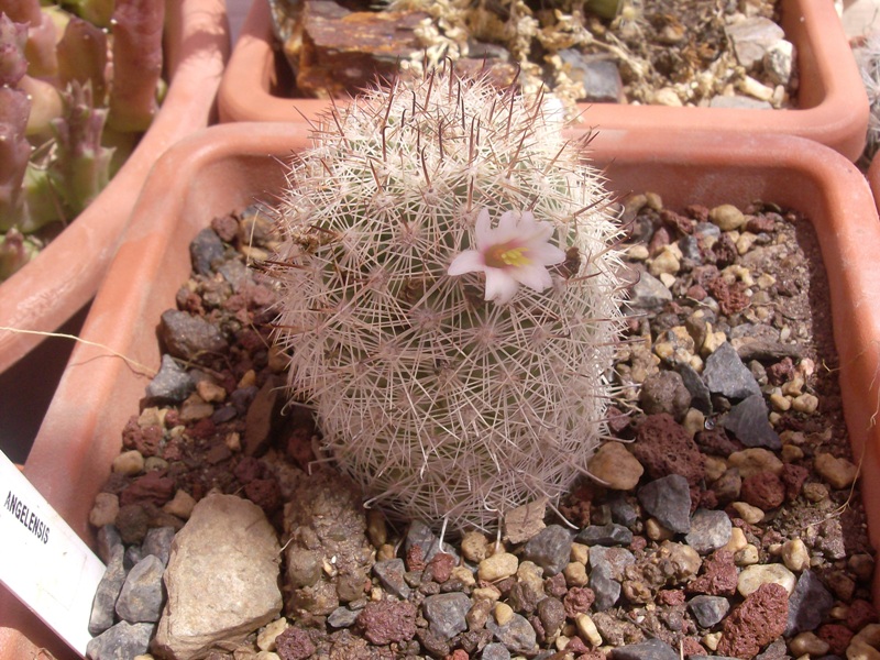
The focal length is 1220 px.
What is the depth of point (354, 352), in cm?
20.6
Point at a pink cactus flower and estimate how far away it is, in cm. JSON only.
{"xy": [510, 254], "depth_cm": 18.9}
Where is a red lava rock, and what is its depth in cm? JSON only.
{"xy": [668, 449], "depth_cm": 23.6}
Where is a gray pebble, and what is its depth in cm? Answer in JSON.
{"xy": [108, 593], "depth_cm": 22.3}
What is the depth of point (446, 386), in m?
0.201
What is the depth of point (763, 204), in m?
0.281
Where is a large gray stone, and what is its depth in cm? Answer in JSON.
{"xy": [142, 592], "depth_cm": 22.1}
